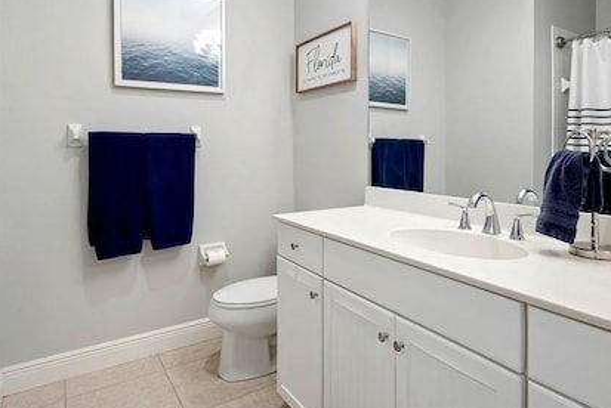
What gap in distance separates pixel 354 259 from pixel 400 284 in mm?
198

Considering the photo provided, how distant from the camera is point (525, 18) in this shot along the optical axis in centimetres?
119

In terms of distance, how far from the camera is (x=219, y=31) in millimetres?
2093

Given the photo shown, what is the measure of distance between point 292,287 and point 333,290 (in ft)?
0.91

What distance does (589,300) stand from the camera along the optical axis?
26.5 inches

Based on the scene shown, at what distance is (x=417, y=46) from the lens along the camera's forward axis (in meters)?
1.58

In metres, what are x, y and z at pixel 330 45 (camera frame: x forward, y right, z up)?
(1.99, 0.14, 0.87)

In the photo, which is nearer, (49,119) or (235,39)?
(49,119)

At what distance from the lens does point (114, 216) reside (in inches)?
75.3

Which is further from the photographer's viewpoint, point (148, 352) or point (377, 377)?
point (148, 352)

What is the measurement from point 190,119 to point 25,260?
990 mm

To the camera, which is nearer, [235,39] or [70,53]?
[70,53]

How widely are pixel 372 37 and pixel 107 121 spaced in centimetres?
137

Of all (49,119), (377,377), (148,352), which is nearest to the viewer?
(377,377)

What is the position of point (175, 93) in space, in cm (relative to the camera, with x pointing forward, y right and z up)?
(205, -69, 60)

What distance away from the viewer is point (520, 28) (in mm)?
1210

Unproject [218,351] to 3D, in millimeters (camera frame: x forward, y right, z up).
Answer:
(2219, -466, -791)

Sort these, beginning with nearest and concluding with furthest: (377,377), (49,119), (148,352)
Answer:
(377,377) < (49,119) < (148,352)

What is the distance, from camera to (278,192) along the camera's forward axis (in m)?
2.45

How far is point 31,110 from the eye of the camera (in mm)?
1761

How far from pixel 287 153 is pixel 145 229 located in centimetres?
94

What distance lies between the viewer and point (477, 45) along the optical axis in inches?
53.4

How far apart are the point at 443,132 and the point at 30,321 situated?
2033mm
